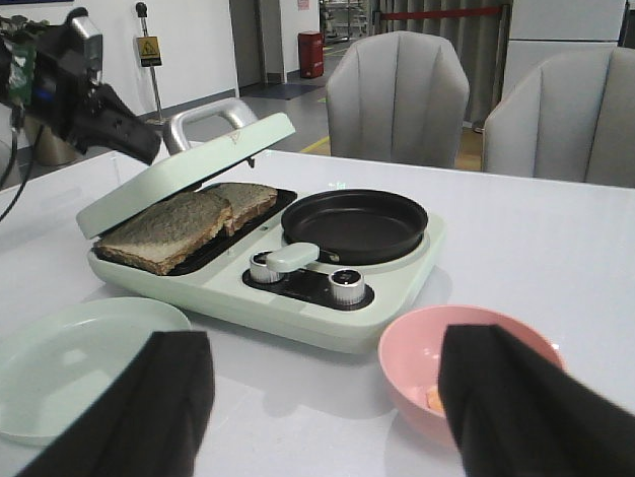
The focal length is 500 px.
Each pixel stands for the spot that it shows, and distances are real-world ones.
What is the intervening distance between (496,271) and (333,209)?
209 millimetres

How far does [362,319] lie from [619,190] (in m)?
0.604

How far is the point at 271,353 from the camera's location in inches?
18.72

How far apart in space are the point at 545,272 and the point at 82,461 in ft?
1.980

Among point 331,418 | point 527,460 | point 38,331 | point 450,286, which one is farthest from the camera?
point 450,286

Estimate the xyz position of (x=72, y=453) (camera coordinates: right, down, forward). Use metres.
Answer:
(-0.032, 0.028, 0.067)

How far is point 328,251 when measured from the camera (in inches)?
19.73

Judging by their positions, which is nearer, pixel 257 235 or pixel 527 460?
pixel 527 460

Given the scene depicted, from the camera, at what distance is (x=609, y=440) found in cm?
6.5

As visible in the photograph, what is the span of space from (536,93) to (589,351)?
36.86 inches

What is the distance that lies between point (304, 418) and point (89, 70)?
368mm

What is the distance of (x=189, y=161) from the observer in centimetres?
47.5

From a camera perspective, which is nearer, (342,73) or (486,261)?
(486,261)

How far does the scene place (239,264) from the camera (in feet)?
1.681

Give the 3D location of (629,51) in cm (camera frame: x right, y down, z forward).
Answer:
(73.9, -44.4, 118.6)

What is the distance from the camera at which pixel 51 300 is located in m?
0.577

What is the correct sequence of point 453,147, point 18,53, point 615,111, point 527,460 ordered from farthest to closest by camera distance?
point 453,147 > point 615,111 > point 18,53 > point 527,460

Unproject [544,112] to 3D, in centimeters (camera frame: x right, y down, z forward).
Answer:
(55.8, -31.1, 123.5)

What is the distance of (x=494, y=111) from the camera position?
1.235 metres

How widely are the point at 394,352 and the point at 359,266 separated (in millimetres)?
116

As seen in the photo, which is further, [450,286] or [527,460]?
[450,286]

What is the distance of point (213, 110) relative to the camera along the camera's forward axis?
1.924ft

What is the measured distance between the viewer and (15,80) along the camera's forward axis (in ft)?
1.507
